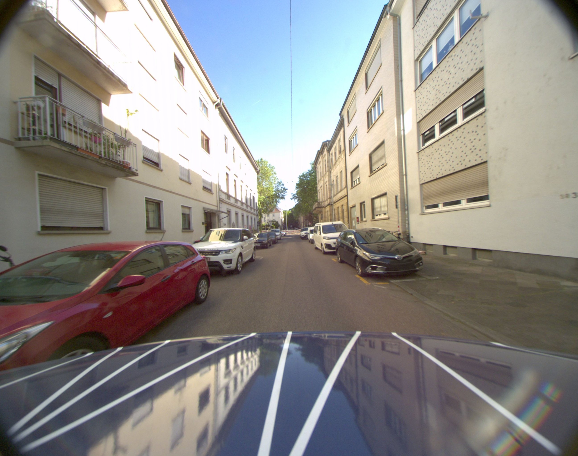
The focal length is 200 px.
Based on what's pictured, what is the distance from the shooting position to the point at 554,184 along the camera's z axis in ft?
14.7

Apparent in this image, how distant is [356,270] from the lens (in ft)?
21.4

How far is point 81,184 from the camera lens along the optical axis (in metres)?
5.98

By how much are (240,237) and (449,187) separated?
8321 millimetres

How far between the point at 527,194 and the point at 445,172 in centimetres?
296

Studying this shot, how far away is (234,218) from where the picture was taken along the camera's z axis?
70.6ft

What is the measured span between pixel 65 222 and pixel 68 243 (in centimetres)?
61

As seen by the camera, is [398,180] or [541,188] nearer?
[541,188]

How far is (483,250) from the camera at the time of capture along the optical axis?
20.5 feet

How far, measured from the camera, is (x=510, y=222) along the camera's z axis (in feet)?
17.8

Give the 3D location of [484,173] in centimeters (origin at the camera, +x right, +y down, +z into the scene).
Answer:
(595, -173, 620)

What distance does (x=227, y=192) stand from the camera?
20463 millimetres

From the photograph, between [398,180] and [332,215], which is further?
[332,215]

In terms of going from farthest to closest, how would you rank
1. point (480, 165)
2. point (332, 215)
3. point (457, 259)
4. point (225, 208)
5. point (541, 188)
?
point (332, 215), point (225, 208), point (457, 259), point (480, 165), point (541, 188)

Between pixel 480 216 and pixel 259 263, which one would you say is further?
pixel 259 263

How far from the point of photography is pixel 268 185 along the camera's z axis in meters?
47.4

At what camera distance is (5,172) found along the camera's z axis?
4396mm

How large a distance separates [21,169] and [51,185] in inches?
28.3

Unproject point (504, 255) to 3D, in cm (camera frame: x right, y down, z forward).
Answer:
(594, 71, 561)

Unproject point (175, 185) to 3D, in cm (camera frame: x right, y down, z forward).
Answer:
(-615, -241, 1086)

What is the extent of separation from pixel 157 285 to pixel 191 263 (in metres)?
1.21

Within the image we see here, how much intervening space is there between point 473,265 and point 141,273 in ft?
29.7

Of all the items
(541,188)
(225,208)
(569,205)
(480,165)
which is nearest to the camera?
(569,205)
